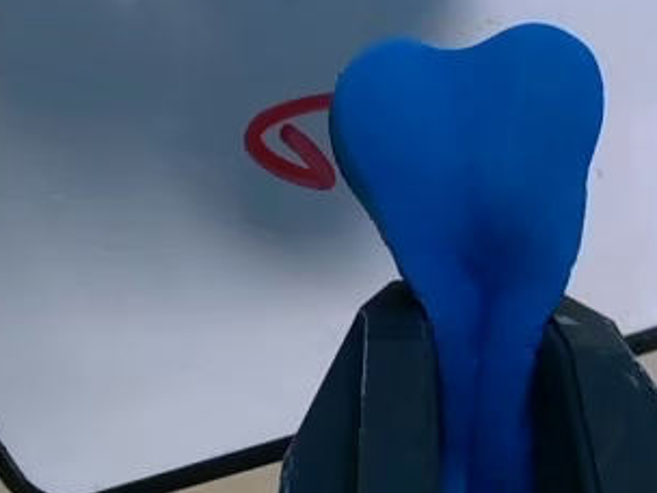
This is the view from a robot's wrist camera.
Is the spot at [141, 316] or is the blue eraser located at [470, 200] the farther one from the camera?
A) the spot at [141, 316] B) the blue eraser located at [470, 200]
A
How distant is the blue eraser located at [470, 200] from the spot at [407, 308]?
1.6 cm
How far off is the spot at [597, 264] from whoever took this picture?
A) 33.2 cm B) 16.8 cm
B
Work out how far the spot at [273, 81] is from the camera's viewpoint.
A) 16.0 cm B) 9.0 cm
A
What's the depth to the spot at [377, 18]?
A) 32.5 cm B) 15.4 cm
B
Tell me the distance from the camera to the spot at [407, 308].
A) 10.6 cm B) 16.3 cm C) 7.0 cm
A
Range to the spot at [655, 130]?
A) 23.2 cm B) 15.7 cm
B
